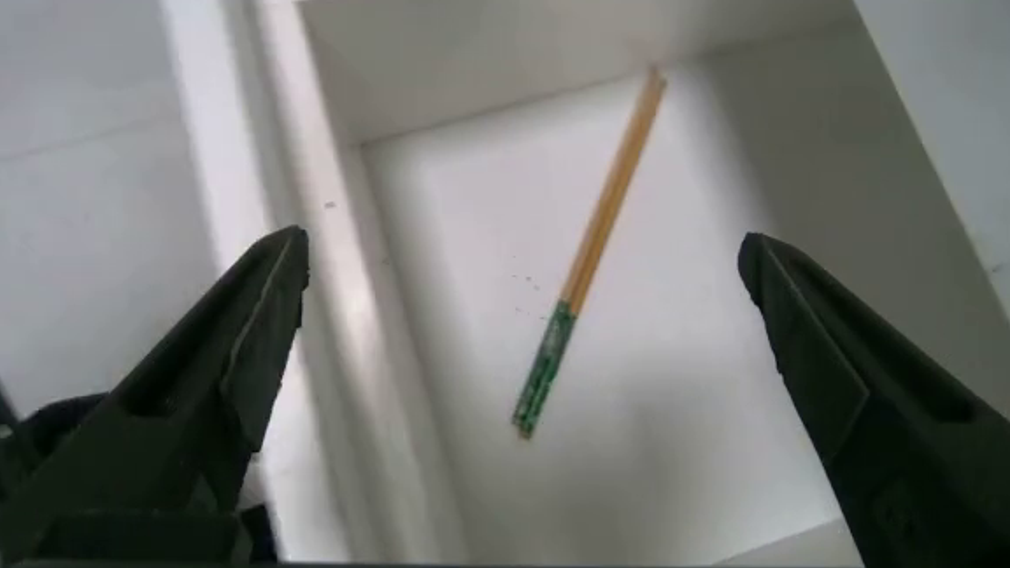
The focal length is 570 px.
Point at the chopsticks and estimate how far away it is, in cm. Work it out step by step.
Location: (590, 255)
Endpoints: (519, 432), (660, 74)
Size in pixels = √((660 - 519)² + (432 - 74)²) = 385 px
Actual size ≈ 24.6 cm
Depth = focal length · actual size / size in pixels = 570 · 24.6 / 385 = 36.4 cm
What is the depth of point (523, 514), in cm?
31.6
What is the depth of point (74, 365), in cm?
67.2
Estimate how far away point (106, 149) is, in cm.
71.5
